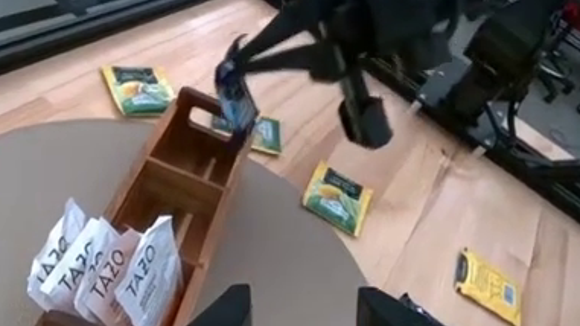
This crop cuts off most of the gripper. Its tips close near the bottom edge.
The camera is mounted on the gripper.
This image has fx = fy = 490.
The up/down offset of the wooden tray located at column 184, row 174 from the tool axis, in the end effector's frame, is 3.5 cm down.
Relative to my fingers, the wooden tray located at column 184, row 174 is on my left.
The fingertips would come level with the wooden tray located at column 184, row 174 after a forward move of 27.1 cm.
